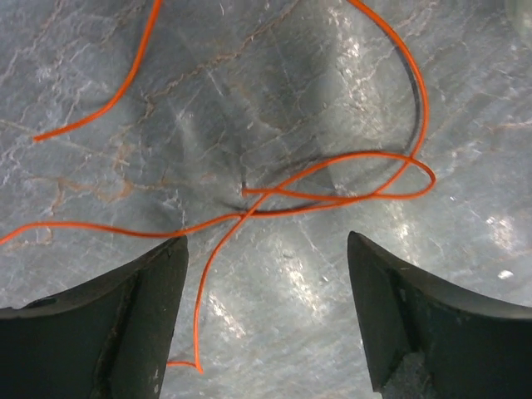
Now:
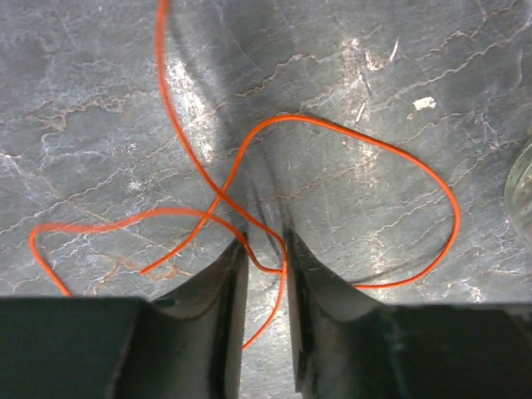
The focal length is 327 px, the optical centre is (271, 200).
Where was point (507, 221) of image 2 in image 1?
[514, 47]
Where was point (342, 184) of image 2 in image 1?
[294, 26]
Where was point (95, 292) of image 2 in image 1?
[48, 229]
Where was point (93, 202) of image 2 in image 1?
[3, 105]
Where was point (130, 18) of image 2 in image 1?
out of view
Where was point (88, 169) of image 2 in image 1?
out of view
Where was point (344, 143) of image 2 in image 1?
out of view
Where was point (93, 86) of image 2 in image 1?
out of view
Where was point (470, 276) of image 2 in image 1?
[477, 137]
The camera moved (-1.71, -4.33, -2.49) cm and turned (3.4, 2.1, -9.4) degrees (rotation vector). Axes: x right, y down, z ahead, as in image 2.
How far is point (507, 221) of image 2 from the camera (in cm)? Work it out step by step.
Match in image 1: (514, 47)
Lens distortion: small
With the camera's turn undone = (514, 47) rotated by (-3.4, -2.1, 9.4) degrees = (510, 112)
Parallax in y = 112 - 221 = -109 px
Pixels from centre = 112 - 200 = -88 px
Depth = (focal length * move down - pixels from centre * move ahead) / parallax = (327 * (-4.33) - (-88) * (-2.49)) / (-109) = (-1415.91 - 219.12) / (-109) = -1635.03 / (-109) = 15.0 cm
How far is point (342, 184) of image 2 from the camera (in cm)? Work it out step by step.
Match in image 1: (294, 26)
Lens distortion: small
With the camera's turn undone = (294, 26) rotated by (-3.4, -2.1, 9.4) degrees = (307, 55)
Parallax in y = 55 - 184 = -129 px
Pixels from centre = 55 - 200 = -145 px
Depth = (focal length * move down - pixels from centre * move ahead) / parallax = (327 * (-4.33) - (-145) * (-2.49)) / (-129) = (-1415.91 - 361.05) / (-129) = -1776.96 / (-129) = 13.8 cm
